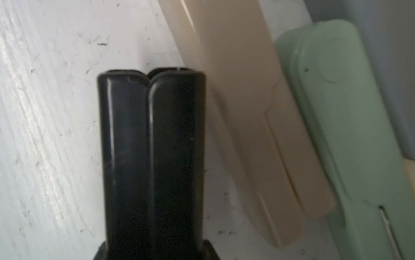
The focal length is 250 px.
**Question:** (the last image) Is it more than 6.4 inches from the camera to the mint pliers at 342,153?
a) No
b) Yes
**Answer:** a) No

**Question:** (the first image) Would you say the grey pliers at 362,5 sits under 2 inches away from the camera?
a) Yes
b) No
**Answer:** b) No

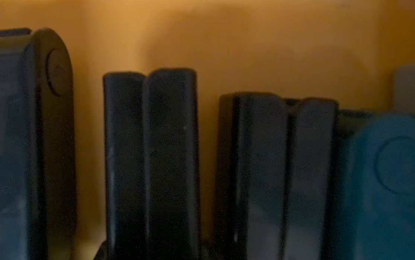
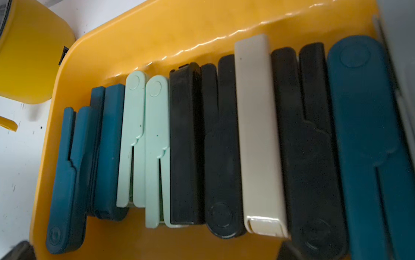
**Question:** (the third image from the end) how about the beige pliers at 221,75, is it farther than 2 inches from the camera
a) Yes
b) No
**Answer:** a) Yes

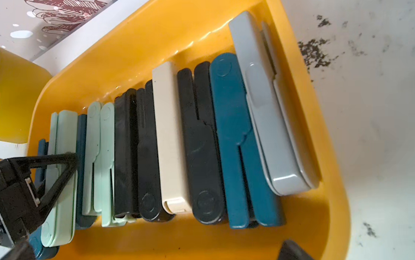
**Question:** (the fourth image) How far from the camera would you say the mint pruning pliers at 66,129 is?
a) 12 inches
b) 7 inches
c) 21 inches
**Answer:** a) 12 inches

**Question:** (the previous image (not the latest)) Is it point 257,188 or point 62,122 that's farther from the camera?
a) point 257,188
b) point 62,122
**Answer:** b) point 62,122

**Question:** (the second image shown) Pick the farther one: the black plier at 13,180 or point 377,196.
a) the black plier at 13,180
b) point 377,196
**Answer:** b) point 377,196

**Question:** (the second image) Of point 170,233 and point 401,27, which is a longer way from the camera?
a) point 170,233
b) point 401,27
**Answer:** b) point 401,27

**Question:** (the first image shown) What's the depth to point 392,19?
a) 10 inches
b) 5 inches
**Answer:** b) 5 inches

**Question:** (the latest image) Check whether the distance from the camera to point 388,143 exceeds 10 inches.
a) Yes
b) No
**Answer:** b) No

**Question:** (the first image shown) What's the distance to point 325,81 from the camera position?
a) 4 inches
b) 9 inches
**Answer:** a) 4 inches

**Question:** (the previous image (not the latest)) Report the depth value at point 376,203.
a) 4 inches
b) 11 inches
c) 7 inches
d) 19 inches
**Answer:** c) 7 inches

